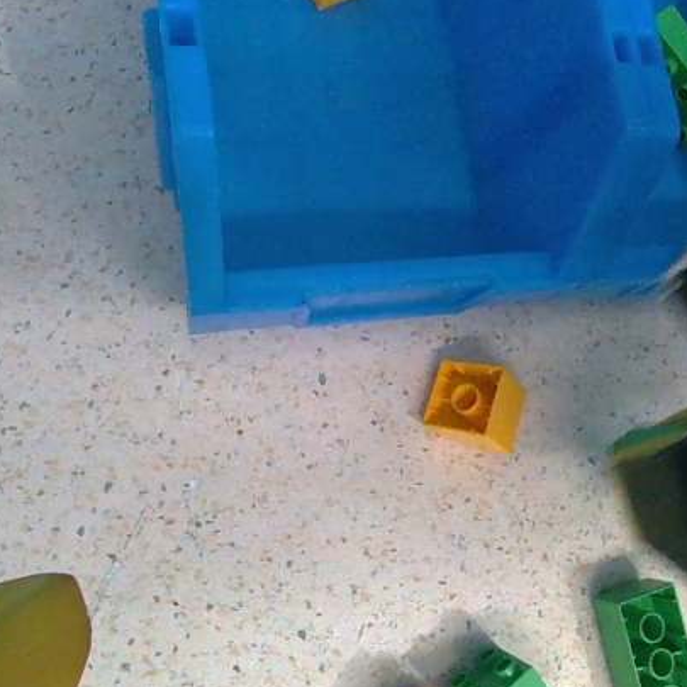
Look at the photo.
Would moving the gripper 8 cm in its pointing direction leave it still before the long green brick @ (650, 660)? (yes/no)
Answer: yes
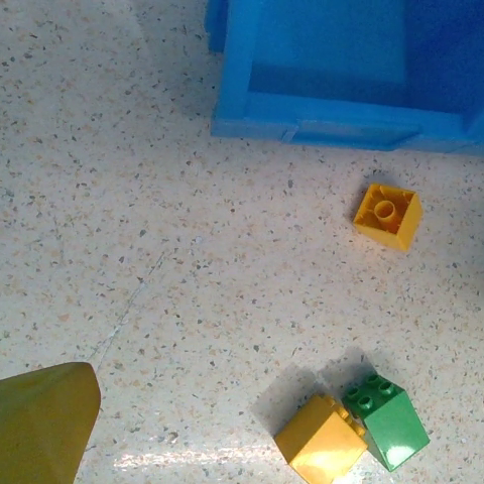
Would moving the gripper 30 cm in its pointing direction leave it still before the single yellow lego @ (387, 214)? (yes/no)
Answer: no
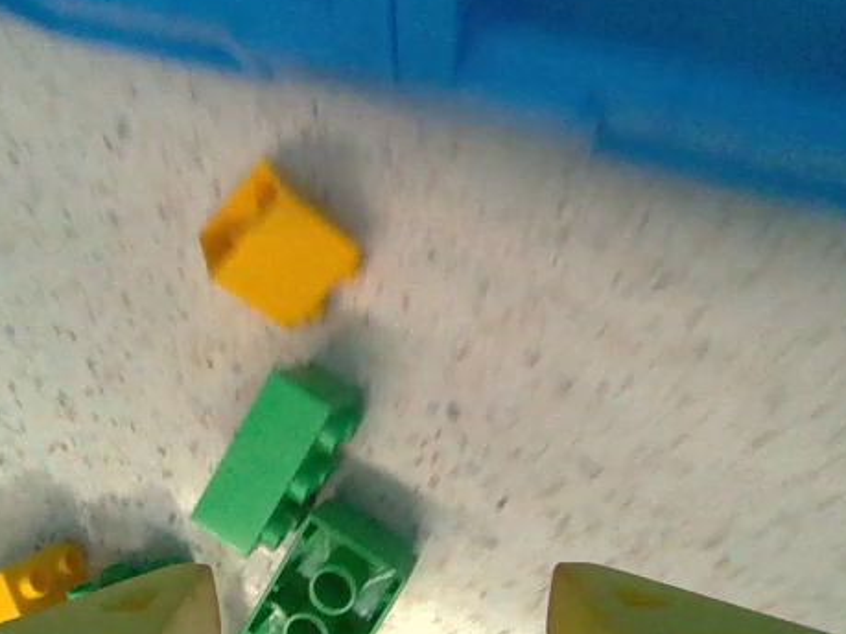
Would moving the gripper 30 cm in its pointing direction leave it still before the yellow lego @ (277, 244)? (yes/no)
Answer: no
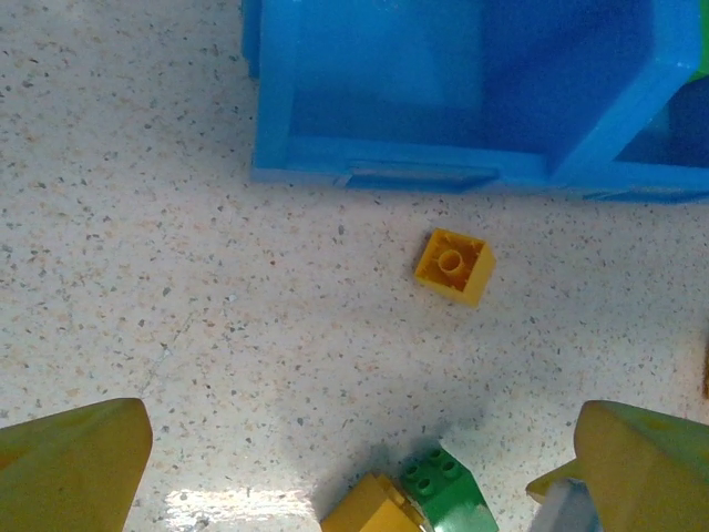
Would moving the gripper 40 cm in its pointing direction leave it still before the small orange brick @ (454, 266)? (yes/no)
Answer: no
